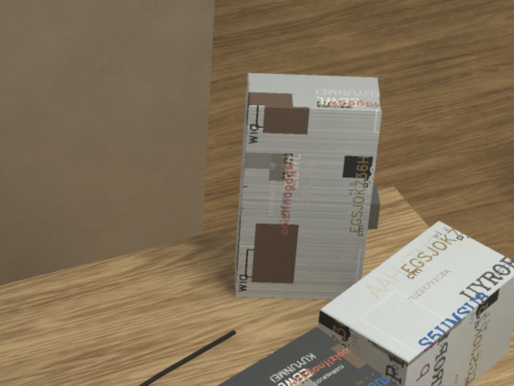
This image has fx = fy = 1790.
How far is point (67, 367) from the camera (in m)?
1.20
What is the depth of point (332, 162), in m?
1.20
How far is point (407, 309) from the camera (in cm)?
114.7
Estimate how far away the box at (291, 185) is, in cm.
121.6
